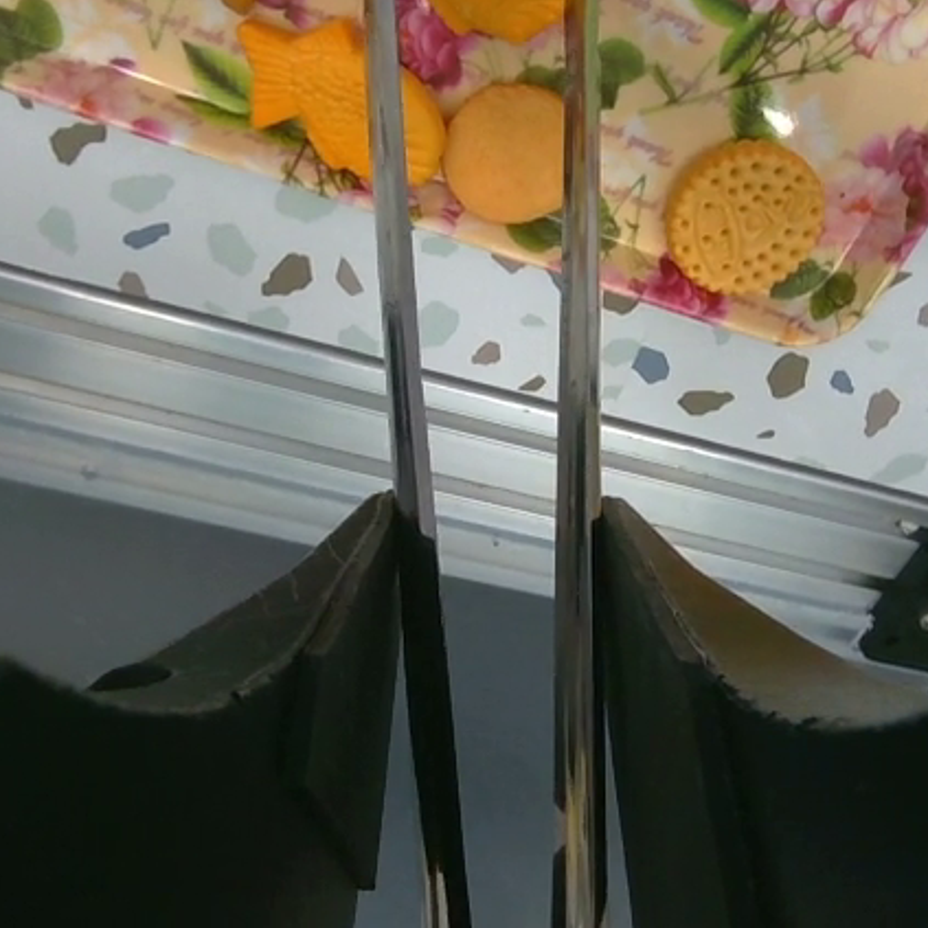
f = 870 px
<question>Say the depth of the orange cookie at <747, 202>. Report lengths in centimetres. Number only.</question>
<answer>25.6</answer>
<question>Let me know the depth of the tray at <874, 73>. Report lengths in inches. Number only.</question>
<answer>9.7</answer>
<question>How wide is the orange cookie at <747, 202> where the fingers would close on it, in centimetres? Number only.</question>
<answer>4.7</answer>
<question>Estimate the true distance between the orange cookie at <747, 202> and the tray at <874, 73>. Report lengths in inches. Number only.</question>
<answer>2.0</answer>
